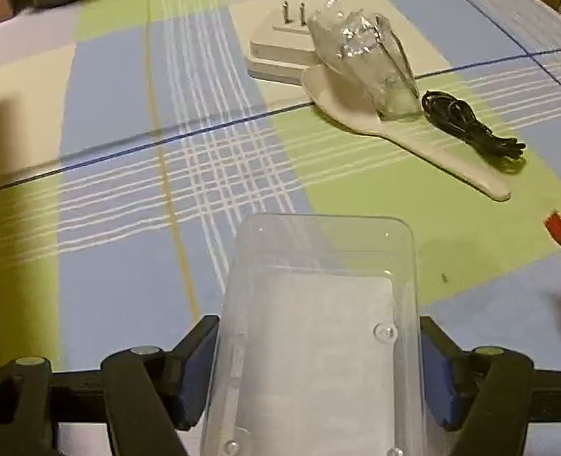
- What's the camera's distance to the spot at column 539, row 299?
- Estimated at 23.6cm.
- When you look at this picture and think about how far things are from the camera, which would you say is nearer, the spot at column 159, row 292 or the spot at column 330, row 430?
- the spot at column 330, row 430
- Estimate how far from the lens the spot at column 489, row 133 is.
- About 30.5cm from the camera.
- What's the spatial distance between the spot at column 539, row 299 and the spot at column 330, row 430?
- Close to 16.4cm.
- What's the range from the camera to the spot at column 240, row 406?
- I'd estimate 12.4cm.
